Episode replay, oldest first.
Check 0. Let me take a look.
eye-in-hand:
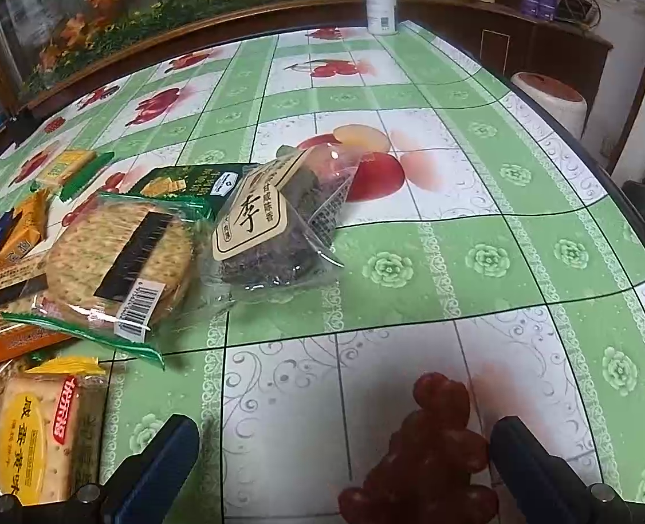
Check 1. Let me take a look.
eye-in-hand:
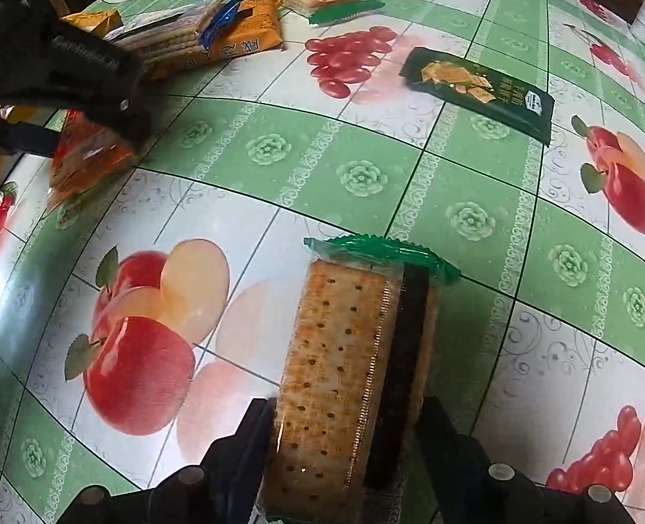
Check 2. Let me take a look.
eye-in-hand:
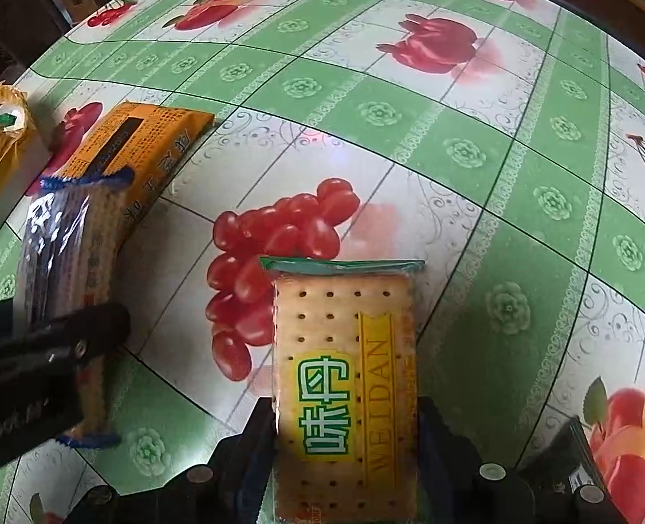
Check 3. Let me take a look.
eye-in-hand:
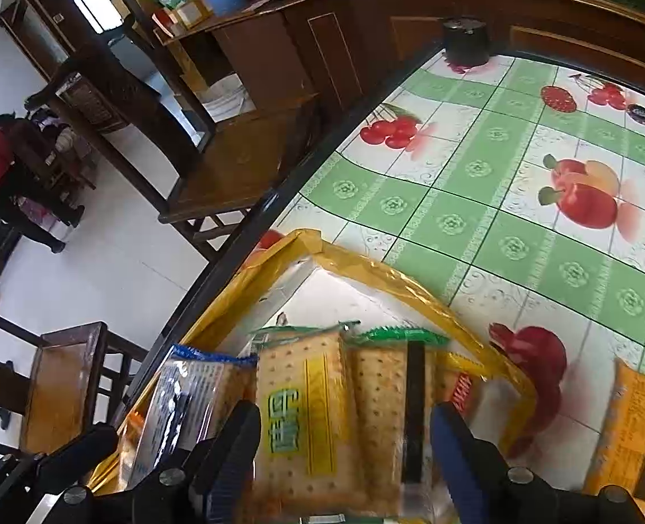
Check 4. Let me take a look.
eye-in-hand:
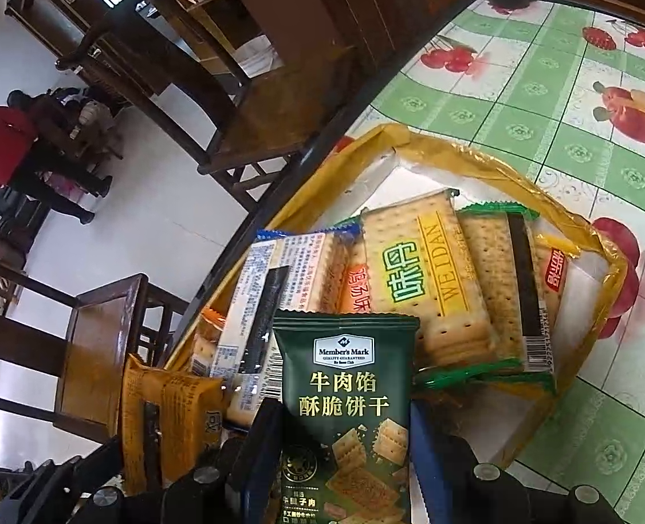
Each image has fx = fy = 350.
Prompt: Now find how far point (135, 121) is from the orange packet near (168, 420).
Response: I get 3.579 meters.

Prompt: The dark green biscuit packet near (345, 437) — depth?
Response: Depth: 0.104 meters.

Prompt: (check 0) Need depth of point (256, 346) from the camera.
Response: The depth is 0.136 meters.

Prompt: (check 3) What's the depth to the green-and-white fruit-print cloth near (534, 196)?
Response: It's roughly 0.244 meters from the lens.

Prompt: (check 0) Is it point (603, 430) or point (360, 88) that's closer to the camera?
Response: Point (603, 430) is nearer the lens.

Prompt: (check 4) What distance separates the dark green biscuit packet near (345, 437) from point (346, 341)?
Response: Straight line: 0.033 meters.

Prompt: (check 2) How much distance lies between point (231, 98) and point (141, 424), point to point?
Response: Just about 0.177 meters.

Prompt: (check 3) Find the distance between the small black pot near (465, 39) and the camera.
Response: It's about 0.348 meters away.

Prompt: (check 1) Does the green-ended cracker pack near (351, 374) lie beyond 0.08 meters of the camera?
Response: Yep.

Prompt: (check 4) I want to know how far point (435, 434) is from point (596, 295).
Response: I'd say 0.153 meters.

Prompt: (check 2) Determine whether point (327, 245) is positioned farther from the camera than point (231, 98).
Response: Nope.

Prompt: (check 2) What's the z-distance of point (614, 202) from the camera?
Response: It's roughly 0.146 meters from the lens.

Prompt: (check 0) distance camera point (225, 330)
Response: About 0.142 meters.

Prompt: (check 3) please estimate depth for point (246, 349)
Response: Approximately 0.231 meters.

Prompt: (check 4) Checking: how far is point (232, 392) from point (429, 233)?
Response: Straight line: 0.120 meters.

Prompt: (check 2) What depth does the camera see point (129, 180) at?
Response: It's roughly 0.133 meters from the lens.

